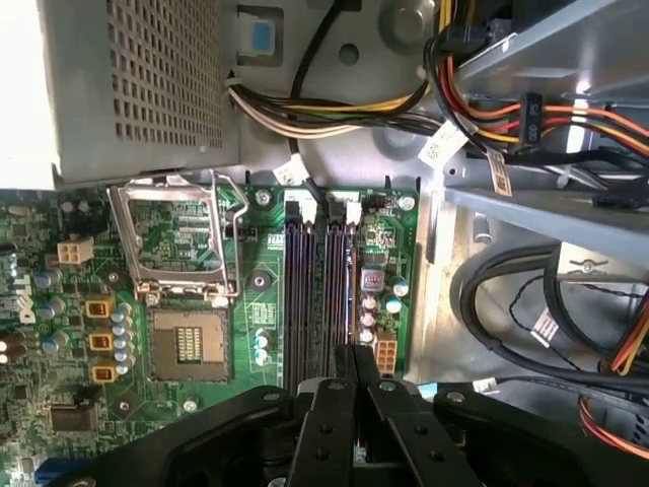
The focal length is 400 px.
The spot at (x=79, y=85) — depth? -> Roughly 6.0 centimeters.
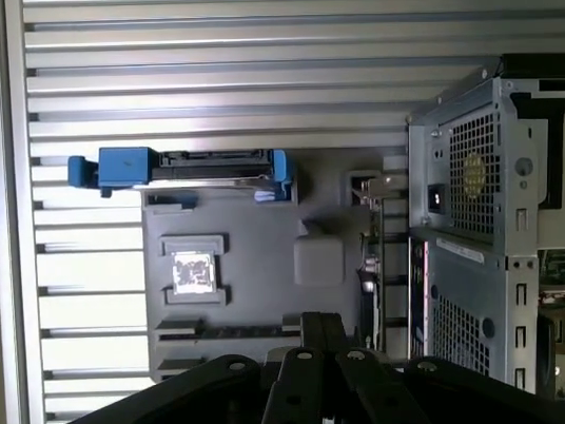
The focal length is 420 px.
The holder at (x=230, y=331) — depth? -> Roughly 36.7 centimeters.
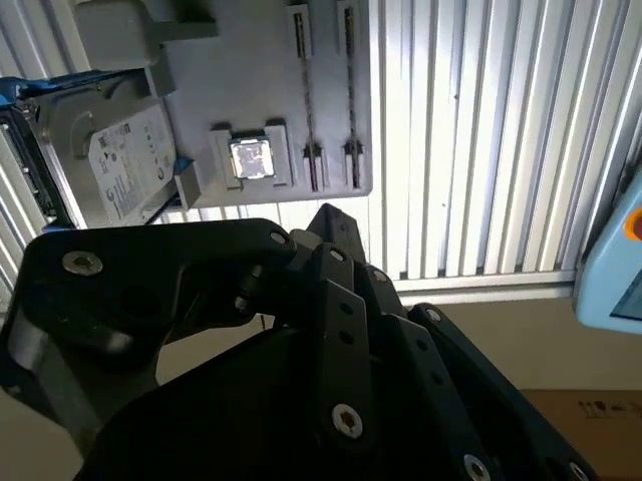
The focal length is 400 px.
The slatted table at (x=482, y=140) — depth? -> Roughly 34.7 centimeters.
